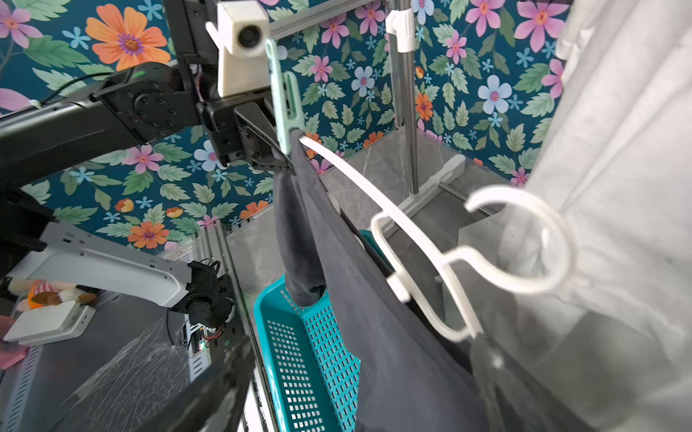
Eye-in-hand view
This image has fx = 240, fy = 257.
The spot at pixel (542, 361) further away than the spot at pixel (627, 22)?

Yes.

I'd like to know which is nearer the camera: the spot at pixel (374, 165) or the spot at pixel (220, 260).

The spot at pixel (220, 260).

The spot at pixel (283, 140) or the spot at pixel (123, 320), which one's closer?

The spot at pixel (283, 140).

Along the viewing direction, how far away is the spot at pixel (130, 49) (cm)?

~49.0 cm.

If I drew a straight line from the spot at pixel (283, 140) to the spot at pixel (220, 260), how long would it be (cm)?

~59.9 cm.

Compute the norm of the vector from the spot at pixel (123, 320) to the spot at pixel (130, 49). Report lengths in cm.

~59.6 cm.

